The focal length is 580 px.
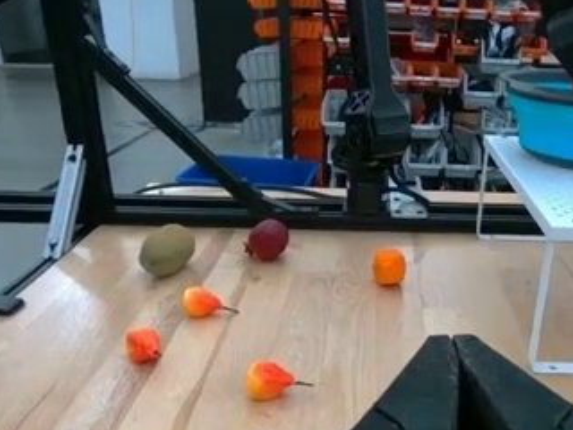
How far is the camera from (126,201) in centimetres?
86.0

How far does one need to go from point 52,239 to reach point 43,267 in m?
0.05

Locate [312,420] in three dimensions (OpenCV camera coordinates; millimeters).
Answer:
(20, 153, 427)

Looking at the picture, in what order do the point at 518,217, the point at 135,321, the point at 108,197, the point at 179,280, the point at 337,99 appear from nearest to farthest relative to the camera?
the point at 135,321
the point at 179,280
the point at 518,217
the point at 108,197
the point at 337,99

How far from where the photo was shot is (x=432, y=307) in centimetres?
57.6

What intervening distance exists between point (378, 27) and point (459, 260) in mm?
301

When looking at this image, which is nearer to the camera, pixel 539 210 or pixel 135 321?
pixel 539 210

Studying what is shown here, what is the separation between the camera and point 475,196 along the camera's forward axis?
868 millimetres

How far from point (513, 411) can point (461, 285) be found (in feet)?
1.89

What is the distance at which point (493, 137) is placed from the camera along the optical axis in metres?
0.68

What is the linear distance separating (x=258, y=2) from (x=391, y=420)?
2.77 m

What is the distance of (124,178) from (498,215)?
2942mm

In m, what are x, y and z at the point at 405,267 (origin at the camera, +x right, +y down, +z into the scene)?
(0.131, 0.058, 0.622)

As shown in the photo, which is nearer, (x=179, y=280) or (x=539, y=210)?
(x=539, y=210)

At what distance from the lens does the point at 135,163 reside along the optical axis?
12.077 ft

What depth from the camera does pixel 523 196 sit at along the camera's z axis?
1.618 ft

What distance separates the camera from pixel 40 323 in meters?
0.59

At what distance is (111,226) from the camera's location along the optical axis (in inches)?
32.38

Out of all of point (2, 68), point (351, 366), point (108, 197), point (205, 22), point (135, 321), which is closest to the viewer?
point (351, 366)

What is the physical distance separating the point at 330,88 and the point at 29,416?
239.5 centimetres

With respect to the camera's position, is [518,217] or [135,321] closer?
[135,321]

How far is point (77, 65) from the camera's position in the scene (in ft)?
2.48

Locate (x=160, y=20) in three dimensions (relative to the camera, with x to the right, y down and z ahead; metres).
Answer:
(-1.008, -1.602, 5.209)
